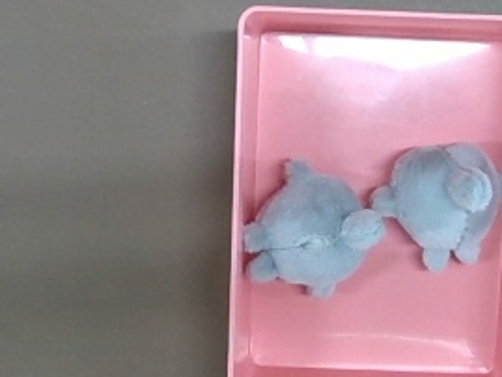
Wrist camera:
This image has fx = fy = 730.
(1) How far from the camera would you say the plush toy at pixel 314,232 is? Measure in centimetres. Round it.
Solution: The plush toy at pixel 314,232 sits about 56 cm away.
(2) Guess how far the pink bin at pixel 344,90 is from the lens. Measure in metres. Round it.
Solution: Somewhere near 0.62 m.
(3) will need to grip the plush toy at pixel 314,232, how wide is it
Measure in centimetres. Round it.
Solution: Looks like 9 cm.
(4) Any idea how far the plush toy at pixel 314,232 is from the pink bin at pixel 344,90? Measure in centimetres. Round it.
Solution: About 13 cm, straight-line.
